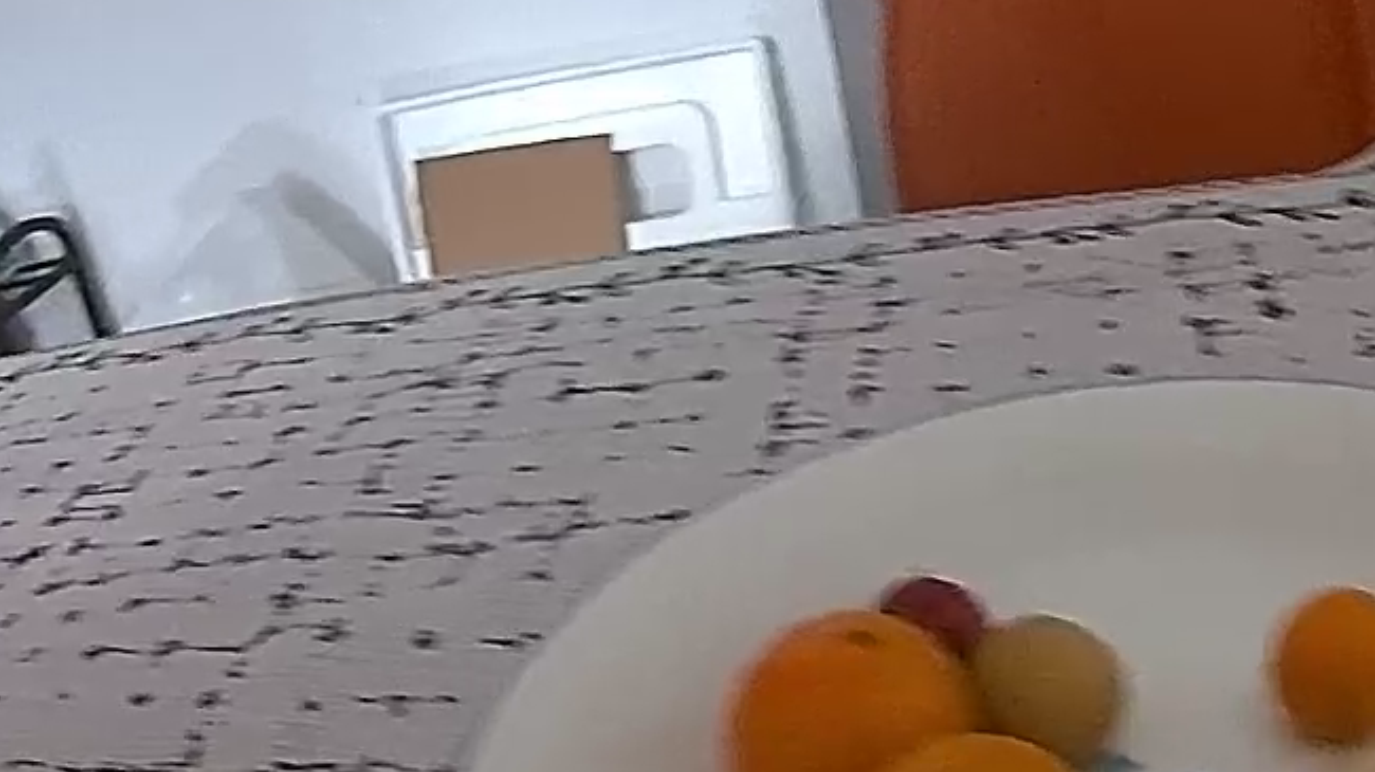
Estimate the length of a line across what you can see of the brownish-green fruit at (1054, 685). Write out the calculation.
Physical size ≈ 2.6 cm
Endpoints: (976, 650), (1122, 717)
Apparent size = √((1122 − 976)² + (717 − 650)²) = 161 px
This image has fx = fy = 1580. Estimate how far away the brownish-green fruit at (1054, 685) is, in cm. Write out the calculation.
Depth = focal length × physical size ÷ apparent size = 1580 × 2.6 ÷ 161 = 25.5 cm
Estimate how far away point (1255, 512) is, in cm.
27.8
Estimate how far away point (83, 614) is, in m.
0.38
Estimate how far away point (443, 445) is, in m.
0.43
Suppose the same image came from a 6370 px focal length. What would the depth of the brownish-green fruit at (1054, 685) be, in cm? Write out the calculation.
Depth = focal length × physical size ÷ apparent size = 6370 × 2.6 ÷ 161 = 102.9 cm
